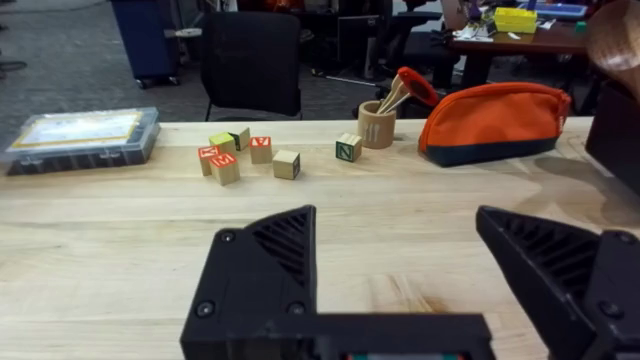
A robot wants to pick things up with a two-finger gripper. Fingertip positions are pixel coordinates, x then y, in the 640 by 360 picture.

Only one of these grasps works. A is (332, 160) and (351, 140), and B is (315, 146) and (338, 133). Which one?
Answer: A

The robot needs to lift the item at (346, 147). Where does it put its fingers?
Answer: [[328, 149], [367, 158]]

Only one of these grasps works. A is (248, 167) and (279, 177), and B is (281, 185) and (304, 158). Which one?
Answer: B

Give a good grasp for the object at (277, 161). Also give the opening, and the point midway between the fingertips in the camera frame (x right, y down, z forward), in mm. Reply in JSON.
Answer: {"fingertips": [[270, 166], [304, 173]], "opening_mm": 52, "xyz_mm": [-43, -20, 522]}

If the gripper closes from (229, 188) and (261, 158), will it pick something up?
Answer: No

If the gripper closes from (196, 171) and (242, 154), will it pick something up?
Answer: Yes

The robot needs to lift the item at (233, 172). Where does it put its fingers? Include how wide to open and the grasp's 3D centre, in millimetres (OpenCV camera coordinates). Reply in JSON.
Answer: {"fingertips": [[193, 172], [246, 155]], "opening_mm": 81, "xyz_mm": [-139, -29, 525]}

